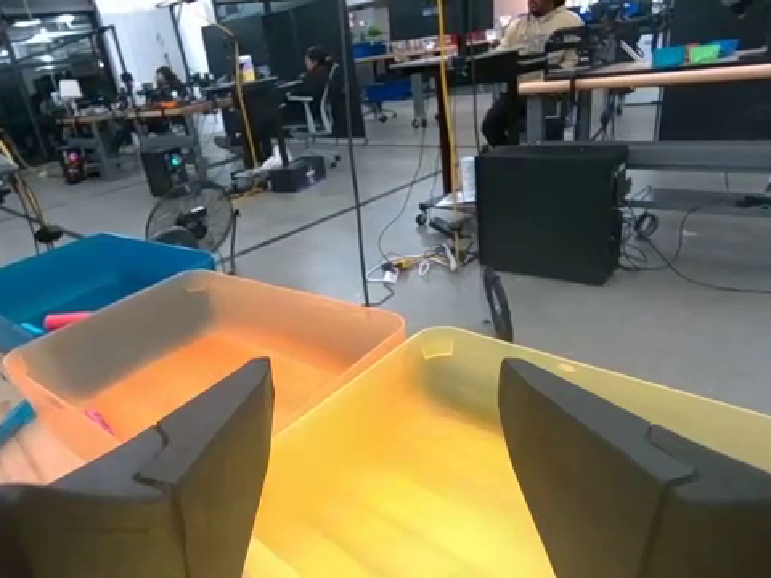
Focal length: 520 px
- How far laterally do the gripper fingers have to travel to be aligned with the translucent yellow plastic tray @ x=394, y=500 (mm)? Roughly is fine.
- Right by 20 millimetres
- how far ahead along the gripper direction is the translucent yellow plastic tray @ x=394, y=500
In mm, please. Roughly is fine.
- 141 millimetres
